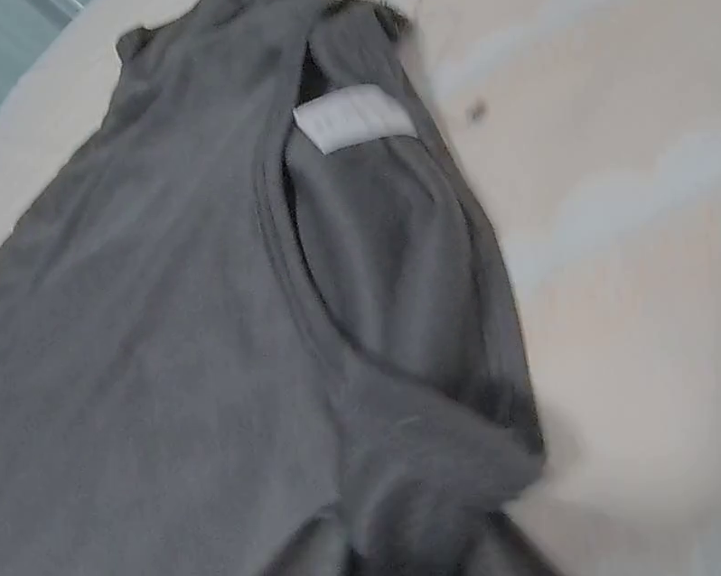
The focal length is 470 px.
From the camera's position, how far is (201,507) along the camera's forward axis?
13.1cm

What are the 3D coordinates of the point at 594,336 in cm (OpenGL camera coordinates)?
(5.0, -1.1, -9.4)

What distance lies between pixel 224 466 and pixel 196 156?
0.140 m

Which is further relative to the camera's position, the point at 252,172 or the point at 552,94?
the point at 252,172

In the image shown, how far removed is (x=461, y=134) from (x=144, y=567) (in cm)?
17.6

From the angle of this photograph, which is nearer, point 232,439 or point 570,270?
point 570,270

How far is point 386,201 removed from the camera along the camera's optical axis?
146mm

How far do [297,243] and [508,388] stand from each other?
0.089 m

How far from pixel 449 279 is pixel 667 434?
0.061 m

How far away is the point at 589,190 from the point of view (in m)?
0.107

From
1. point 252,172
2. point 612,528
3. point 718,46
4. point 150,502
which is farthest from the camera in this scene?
point 252,172

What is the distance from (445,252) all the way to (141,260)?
15.6 cm

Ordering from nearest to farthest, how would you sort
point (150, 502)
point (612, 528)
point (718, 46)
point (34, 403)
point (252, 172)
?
point (612, 528), point (718, 46), point (150, 502), point (252, 172), point (34, 403)

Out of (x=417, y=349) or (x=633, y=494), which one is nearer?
(x=633, y=494)

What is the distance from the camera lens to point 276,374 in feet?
0.504

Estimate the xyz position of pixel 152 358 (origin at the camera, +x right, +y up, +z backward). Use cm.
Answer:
(-7.9, -2.7, -16.9)

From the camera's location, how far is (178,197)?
0.204 metres

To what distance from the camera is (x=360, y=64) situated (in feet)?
0.489

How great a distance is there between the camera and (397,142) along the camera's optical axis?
13.8 cm

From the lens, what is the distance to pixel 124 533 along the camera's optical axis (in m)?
0.138

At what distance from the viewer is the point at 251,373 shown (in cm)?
15.1

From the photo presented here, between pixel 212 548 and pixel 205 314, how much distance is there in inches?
3.13

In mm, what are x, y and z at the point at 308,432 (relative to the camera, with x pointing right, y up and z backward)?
(-16, -44, -140)
